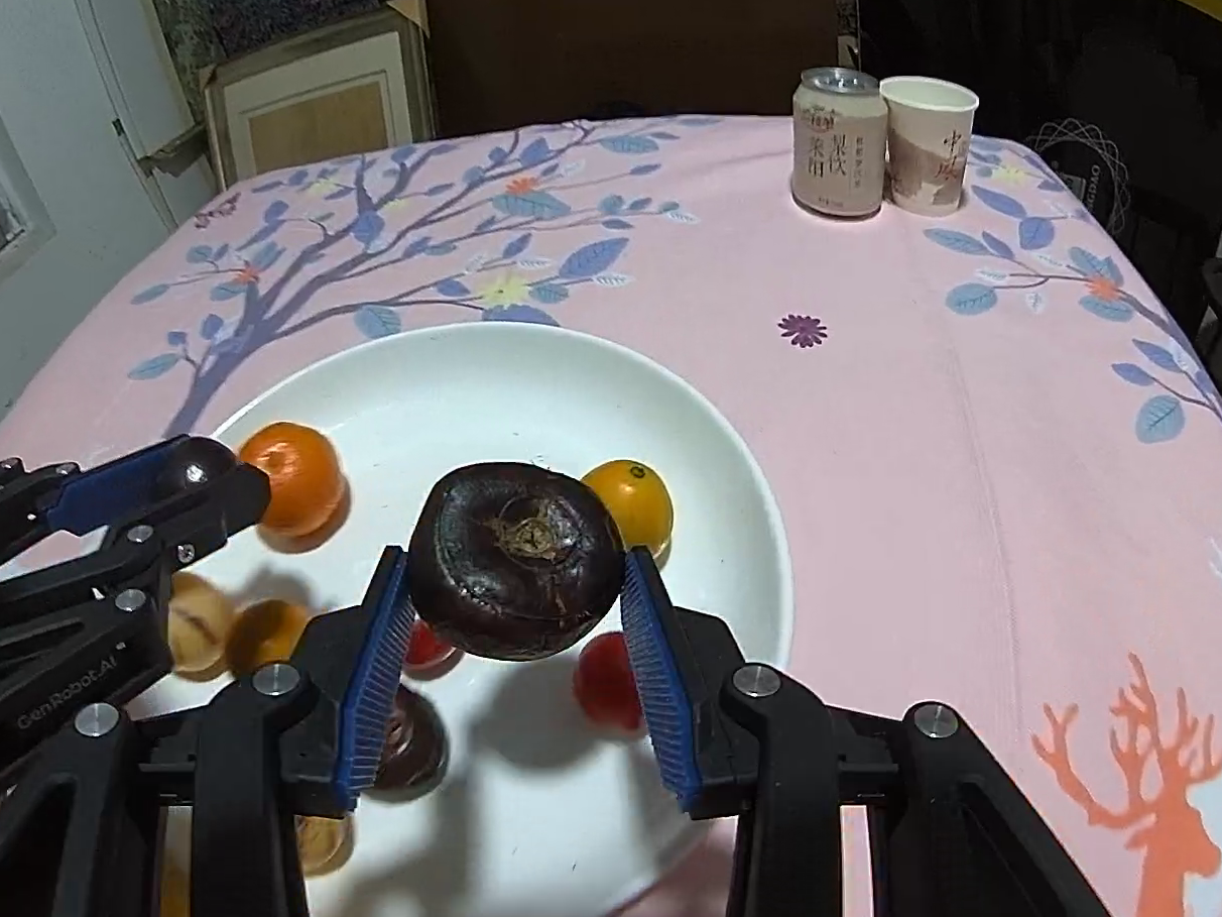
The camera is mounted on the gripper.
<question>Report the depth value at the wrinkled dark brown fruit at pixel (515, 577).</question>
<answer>Roughly 11.0 centimetres.</answer>
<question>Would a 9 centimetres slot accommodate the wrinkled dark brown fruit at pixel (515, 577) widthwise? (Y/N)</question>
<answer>Y.</answer>
